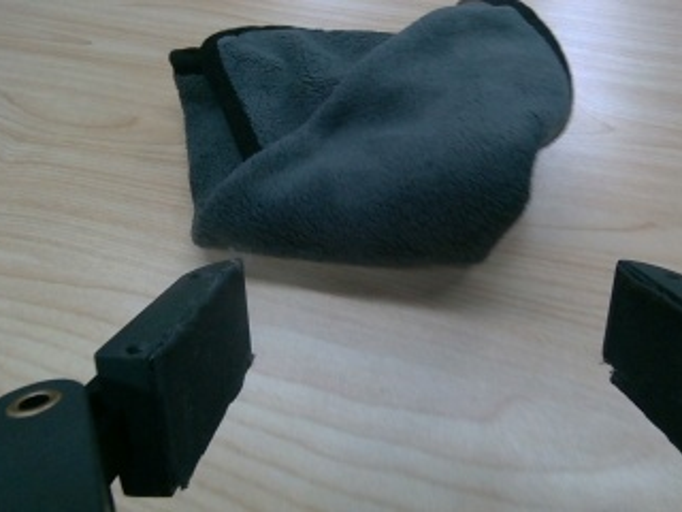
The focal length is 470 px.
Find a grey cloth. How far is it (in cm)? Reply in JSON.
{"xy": [365, 133], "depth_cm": 19.3}
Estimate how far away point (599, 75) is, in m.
0.273
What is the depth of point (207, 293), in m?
0.082
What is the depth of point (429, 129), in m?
0.176
